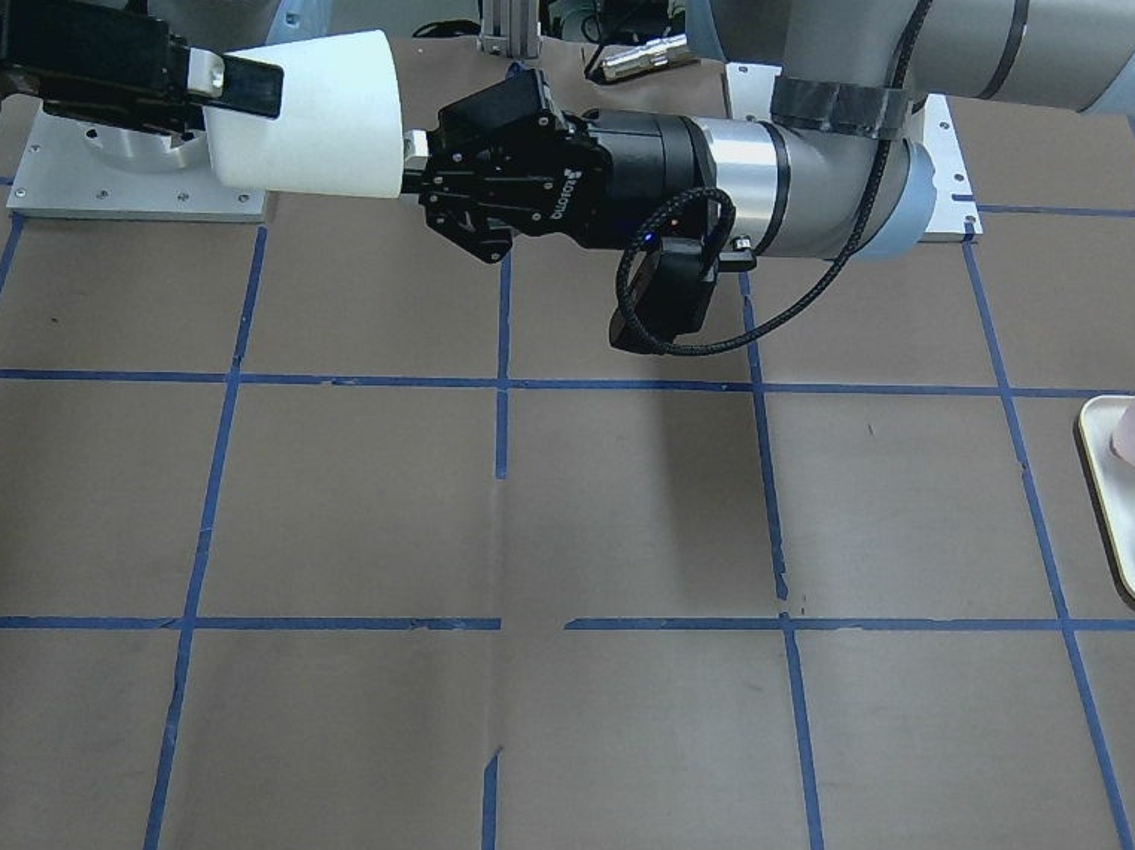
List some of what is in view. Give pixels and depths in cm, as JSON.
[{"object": "silver cylinder connector", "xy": [660, 52], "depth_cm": 118.0}]
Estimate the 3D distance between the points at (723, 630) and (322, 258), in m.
0.54
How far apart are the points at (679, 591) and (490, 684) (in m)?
0.17
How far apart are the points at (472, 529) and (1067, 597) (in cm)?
51.4
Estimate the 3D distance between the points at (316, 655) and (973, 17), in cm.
63.8
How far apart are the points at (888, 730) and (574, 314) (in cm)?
47.3
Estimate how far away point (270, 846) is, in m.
0.76
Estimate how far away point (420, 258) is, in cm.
103.6
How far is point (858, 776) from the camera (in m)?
0.80
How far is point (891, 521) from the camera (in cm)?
91.3
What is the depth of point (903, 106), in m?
0.58
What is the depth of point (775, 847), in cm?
77.2
